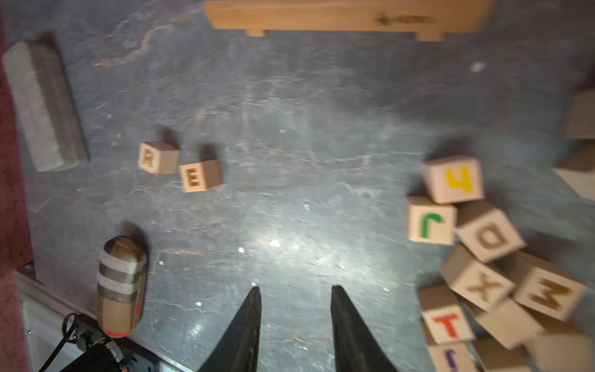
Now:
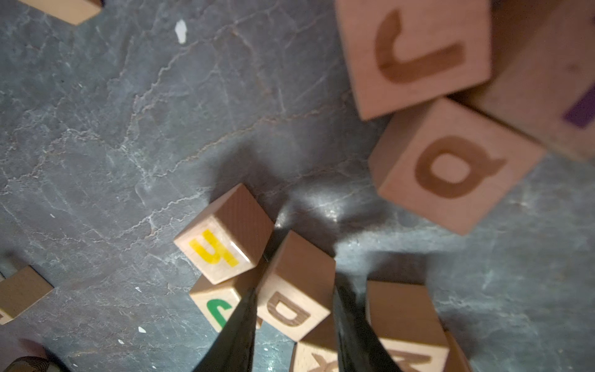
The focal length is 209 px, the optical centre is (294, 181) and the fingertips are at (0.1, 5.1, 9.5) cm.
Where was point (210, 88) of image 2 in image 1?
[475, 98]
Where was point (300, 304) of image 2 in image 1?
[505, 234]
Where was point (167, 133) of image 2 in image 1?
[427, 110]
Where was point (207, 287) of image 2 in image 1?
[430, 204]
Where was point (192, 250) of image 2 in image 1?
[442, 175]
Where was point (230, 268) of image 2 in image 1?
[463, 194]
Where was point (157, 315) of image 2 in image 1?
[304, 233]
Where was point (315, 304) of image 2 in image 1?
[517, 237]
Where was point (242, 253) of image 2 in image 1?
[480, 187]
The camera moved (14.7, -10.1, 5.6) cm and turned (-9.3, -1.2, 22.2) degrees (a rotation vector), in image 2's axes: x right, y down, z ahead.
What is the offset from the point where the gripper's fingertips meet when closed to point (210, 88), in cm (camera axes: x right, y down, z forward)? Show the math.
In image 1: (475, 98)
Lens distortion: small
Without the rotation = (475, 98) rotated by (9.3, 1.2, -22.2) degrees = (446, -20)
Shift in x = 446 − 210 = 236 px
Pixels from centre = 446 − 294 = 152 px
Depth = (focal length × move right − pixels from centre × move ahead) ÷ shift = (209 × 14.7 − 152 × 5.6) ÷ 236 = (3072.3 − 851.2) ÷ 236 = 2221.1 ÷ 236 = 9.4 cm
Right of the camera ≈ -3.7 cm
Down from the camera ≈ -3.9 cm
From the fingertips = (right, down, depth) − fingertips = (-3.7, -3.9, 9.4) − (0.1, 5.1, 9.5) = (-3.8, -9.0, -0.1) cm
Would closing now pinch that exact spot? no
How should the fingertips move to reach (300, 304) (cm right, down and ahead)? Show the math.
In image 1: (505, 234)
Lens distortion: small
Without the rotation = (505, 234) rotated by (9.3, 1.2, -22.2) degrees = (513, 115)
Shift in x = 513 − 300 = 213 px
Pixels from centre = 513 − 294 = 219 px
Depth = (focal length × move right − pixels from centre × move ahead) ÷ shift = (209 × 14.7 − 219 × 5.6) ÷ 213 = (3072.3 − 1226.4) ÷ 213 = 1845.9 ÷ 213 = 8.7 cm
Right of the camera ≈ 0.3 cm
Down from the camera ≈ 4.7 cm
From the fingertips = (right, down, depth) − fingertips = (0.3, 4.7, 8.7) − (0.1, 5.1, 9.5) = (0.2, -0.4, -0.8) cm
Would closing now pinch that exact spot? yes
